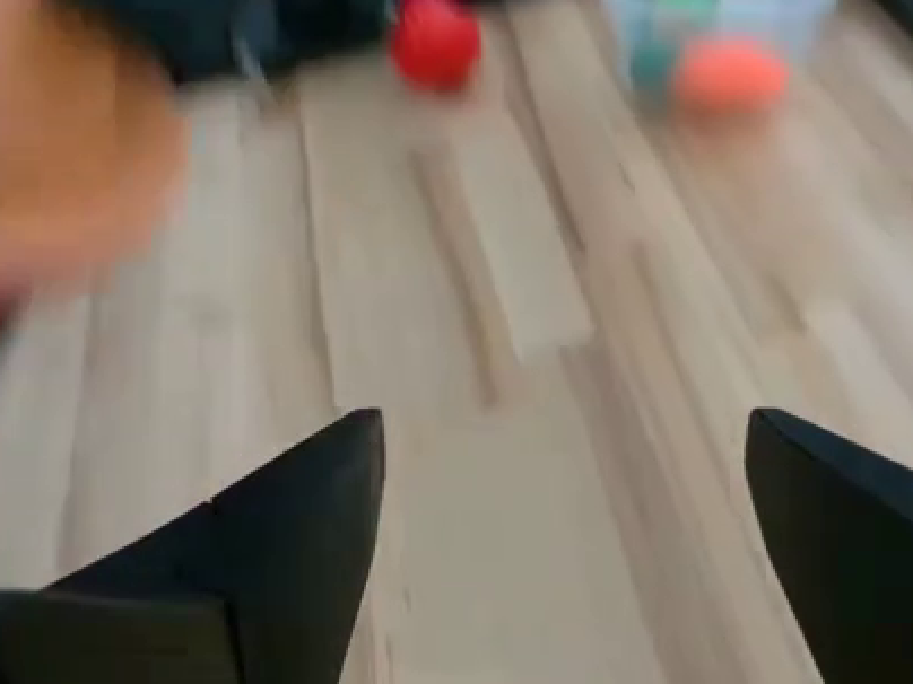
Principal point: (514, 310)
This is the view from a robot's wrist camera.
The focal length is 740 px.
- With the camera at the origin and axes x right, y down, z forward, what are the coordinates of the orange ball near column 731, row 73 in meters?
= (0.126, -0.136, 0.413)
